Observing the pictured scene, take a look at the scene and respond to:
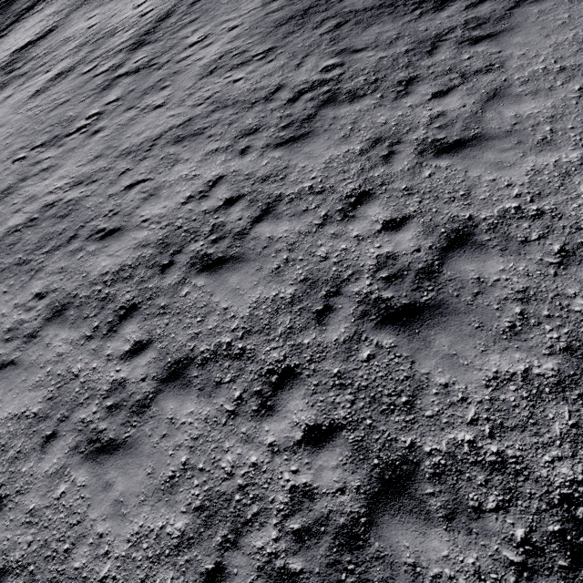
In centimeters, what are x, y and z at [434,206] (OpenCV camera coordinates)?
(281, -168, 574)

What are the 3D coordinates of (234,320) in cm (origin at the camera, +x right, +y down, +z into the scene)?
(-113, 57, 581)

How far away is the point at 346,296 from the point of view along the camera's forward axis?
5.38 metres

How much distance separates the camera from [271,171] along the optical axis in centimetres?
766

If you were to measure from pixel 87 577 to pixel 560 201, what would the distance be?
9.72 metres

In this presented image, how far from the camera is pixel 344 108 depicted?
798 cm

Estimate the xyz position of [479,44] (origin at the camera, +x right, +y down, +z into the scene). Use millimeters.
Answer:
(4913, -6459, 7613)

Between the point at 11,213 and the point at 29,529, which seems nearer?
the point at 29,529

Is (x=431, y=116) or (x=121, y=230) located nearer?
(x=431, y=116)

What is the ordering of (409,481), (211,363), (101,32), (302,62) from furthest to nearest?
(101,32)
(302,62)
(211,363)
(409,481)

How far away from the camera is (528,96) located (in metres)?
6.34

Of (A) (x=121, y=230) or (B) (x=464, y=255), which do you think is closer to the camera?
(B) (x=464, y=255)

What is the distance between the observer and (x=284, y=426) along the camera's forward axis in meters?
4.66

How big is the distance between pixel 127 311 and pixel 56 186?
7827 mm

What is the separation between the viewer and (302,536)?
12.9 ft

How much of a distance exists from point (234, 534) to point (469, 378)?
160 inches

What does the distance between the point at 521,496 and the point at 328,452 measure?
7.83 ft

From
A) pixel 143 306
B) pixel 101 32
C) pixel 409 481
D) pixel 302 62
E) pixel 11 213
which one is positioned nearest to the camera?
pixel 409 481

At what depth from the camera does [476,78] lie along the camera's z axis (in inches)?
277

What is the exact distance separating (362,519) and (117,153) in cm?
1299

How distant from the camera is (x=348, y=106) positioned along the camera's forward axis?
799 centimetres

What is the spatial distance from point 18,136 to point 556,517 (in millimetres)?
23832

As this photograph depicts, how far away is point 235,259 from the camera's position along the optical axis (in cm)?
657
